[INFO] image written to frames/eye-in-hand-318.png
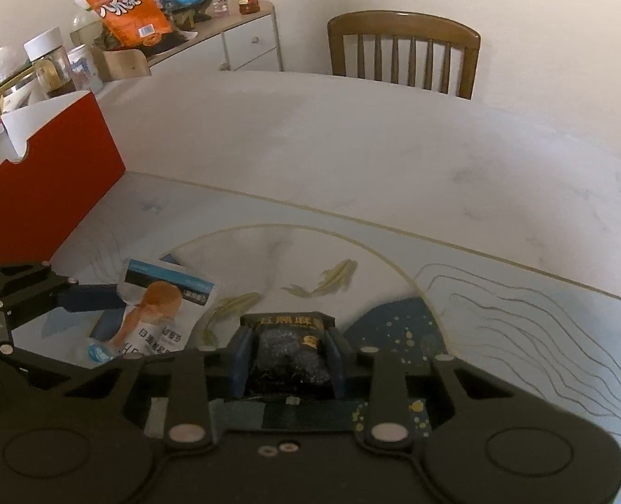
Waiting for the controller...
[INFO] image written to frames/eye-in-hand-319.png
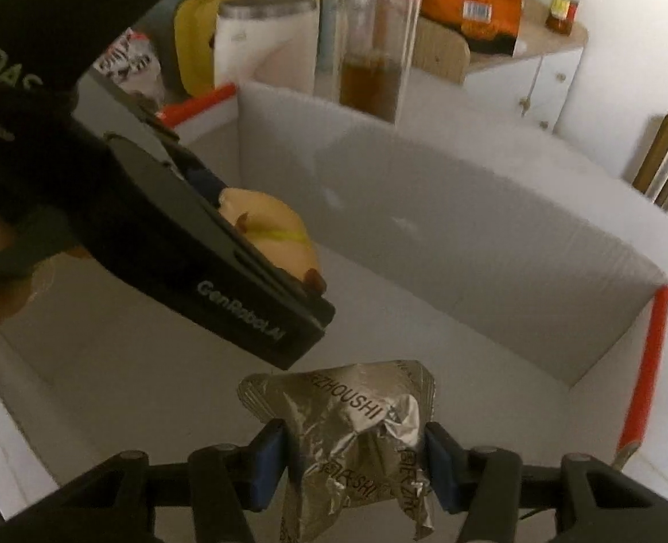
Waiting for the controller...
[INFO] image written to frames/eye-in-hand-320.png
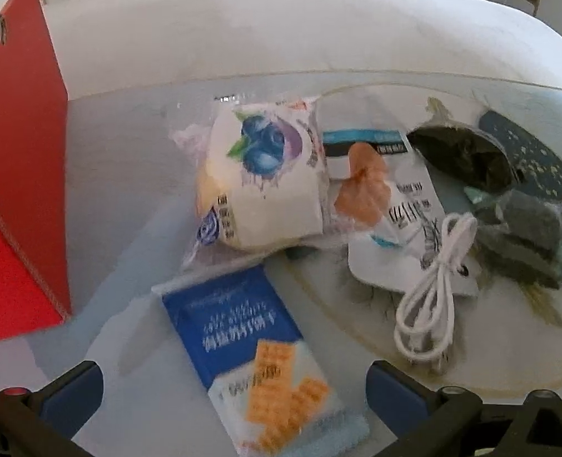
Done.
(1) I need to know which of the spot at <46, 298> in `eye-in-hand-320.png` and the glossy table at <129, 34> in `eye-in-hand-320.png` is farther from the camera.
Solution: the glossy table at <129, 34> in `eye-in-hand-320.png`
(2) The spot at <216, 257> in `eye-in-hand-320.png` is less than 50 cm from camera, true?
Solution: yes
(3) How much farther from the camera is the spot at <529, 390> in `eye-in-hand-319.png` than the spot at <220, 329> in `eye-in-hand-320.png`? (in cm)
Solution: 7.8 cm
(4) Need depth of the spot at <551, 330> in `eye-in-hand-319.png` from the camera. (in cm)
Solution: about 21.5 cm
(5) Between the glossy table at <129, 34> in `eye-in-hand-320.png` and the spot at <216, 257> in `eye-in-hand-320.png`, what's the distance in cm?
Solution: about 29.5 cm
